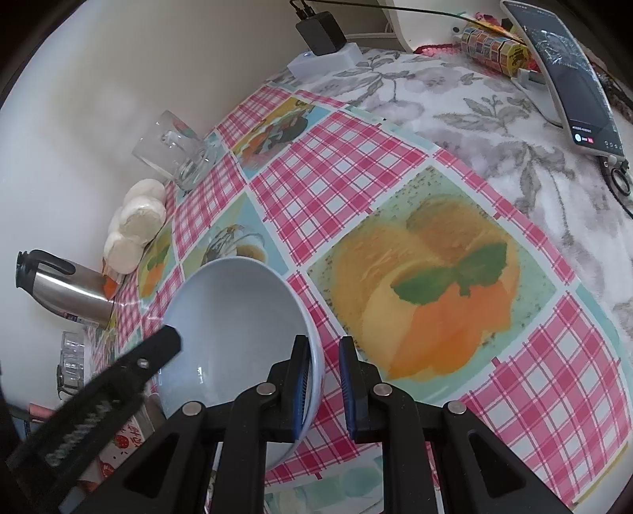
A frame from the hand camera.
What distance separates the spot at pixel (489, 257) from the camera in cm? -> Roughly 11.1cm.
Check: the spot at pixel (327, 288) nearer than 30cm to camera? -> Yep
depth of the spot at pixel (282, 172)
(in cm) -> Approximately 21.1cm.
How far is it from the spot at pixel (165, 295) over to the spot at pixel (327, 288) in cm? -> About 21.6cm apart.
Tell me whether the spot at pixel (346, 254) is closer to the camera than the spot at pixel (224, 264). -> Nope
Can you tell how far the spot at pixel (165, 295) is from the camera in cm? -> It's about 25.2cm away.
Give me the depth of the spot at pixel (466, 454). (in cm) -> Depth: 4.1cm.
